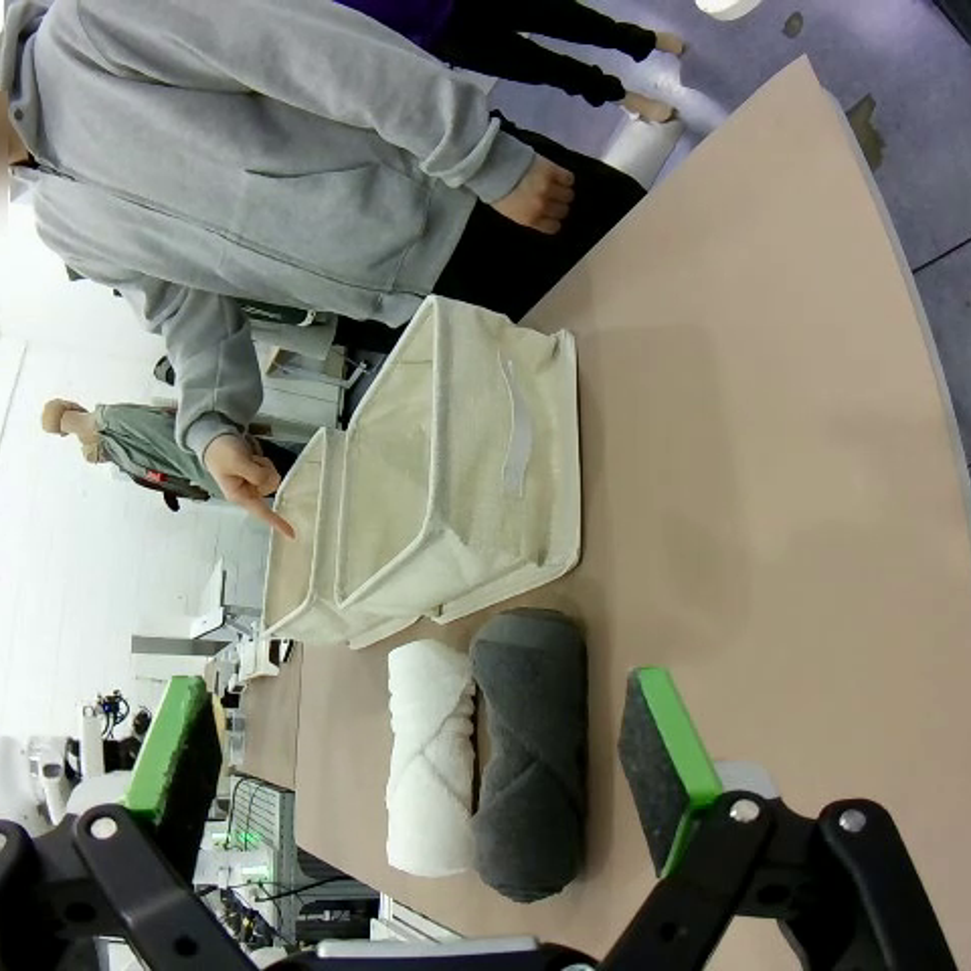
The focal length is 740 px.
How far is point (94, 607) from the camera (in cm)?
513.4
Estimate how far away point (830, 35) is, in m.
1.321
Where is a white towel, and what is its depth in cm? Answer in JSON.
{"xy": [431, 791], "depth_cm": 60.6}
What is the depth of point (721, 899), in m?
0.077
